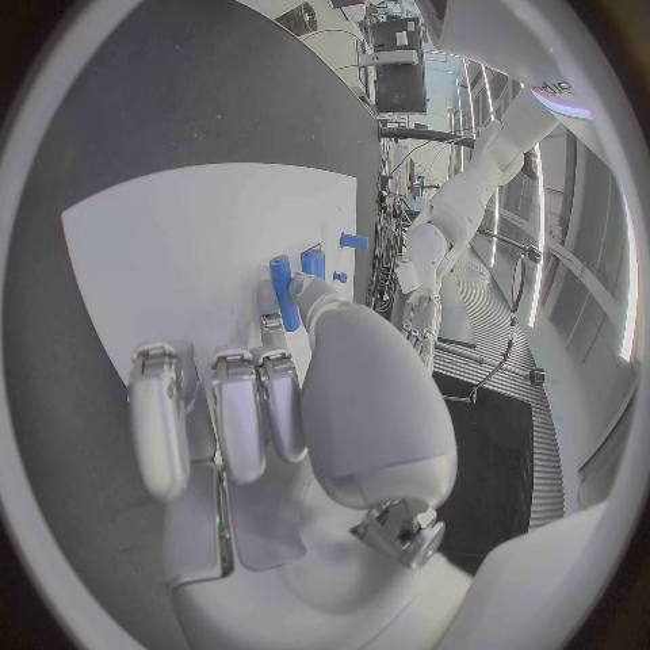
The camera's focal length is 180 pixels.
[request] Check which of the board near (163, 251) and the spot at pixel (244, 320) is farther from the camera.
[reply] The spot at pixel (244, 320).
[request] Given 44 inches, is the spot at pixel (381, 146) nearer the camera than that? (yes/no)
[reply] Yes.
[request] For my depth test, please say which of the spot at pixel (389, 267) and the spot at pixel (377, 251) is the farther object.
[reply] The spot at pixel (389, 267).
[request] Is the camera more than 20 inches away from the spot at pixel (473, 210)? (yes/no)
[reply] No.
